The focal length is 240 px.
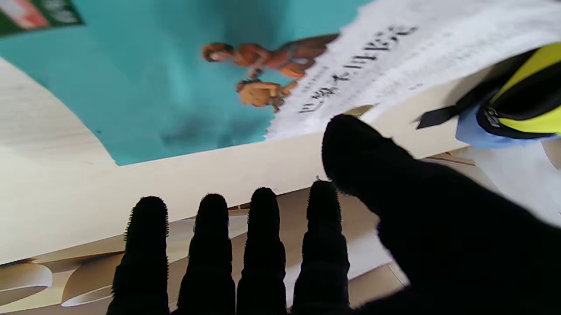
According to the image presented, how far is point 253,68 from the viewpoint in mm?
122

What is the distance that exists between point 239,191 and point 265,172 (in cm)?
5.5

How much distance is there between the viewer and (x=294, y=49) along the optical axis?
0.117 meters

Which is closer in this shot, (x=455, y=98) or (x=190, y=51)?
(x=190, y=51)

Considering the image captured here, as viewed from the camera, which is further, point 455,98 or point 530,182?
point 530,182

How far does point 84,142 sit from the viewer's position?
14.7cm

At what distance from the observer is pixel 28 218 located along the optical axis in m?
0.211

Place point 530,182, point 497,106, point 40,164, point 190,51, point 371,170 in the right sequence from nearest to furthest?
point 371,170, point 190,51, point 40,164, point 497,106, point 530,182

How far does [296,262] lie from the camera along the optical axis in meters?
0.420

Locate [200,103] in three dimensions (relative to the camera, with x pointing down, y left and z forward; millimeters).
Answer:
(-30, 39, 134)

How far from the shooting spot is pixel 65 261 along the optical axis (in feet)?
1.251

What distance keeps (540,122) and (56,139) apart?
359 millimetres

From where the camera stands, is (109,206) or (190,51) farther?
(109,206)

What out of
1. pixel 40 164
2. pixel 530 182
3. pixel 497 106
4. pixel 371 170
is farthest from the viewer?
pixel 530 182

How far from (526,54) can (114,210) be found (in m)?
0.422

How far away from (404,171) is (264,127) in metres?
0.123

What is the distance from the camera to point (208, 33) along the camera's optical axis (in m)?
0.096

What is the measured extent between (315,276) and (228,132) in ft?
0.353

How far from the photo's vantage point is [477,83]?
23.3 centimetres

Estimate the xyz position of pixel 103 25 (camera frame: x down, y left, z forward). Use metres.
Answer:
(-0.045, 0.057, 0.081)

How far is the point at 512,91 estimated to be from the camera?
0.201m

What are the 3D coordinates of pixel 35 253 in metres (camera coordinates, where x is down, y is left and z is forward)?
(0.123, 0.297, 0.298)

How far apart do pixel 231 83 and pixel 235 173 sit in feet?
0.514
